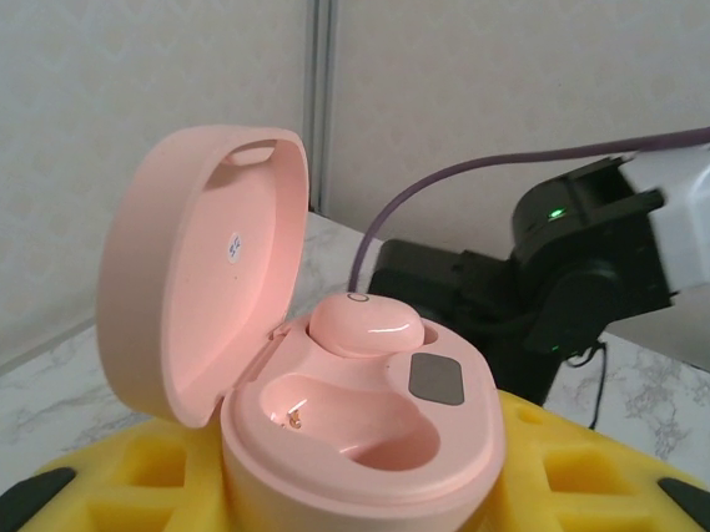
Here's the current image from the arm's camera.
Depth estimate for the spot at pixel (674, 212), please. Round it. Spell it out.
Twenty-one centimetres
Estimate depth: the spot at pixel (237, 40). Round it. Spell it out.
Sixty-four centimetres
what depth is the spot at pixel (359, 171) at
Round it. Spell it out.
Eighty-five centimetres
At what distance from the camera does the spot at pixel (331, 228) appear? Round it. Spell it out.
Eighty-three centimetres
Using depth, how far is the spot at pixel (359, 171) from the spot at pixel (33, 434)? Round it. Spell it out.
Sixty centimetres
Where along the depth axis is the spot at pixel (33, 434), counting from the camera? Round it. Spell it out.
Forty-five centimetres
